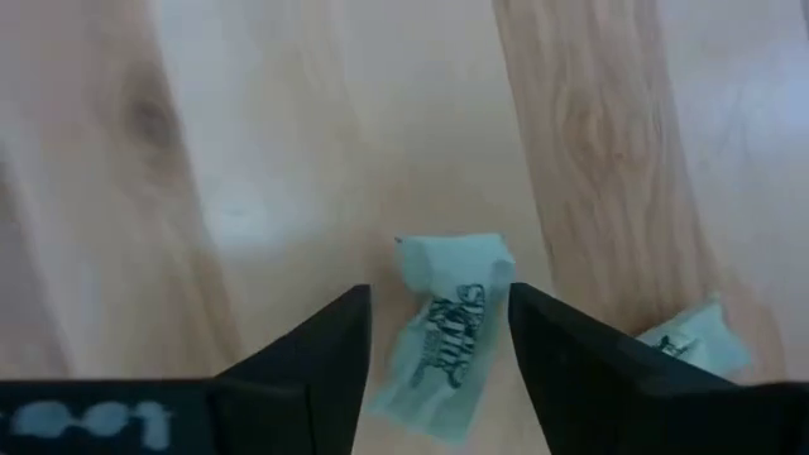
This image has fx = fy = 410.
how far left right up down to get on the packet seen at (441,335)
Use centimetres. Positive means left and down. (0.1, 0.8)
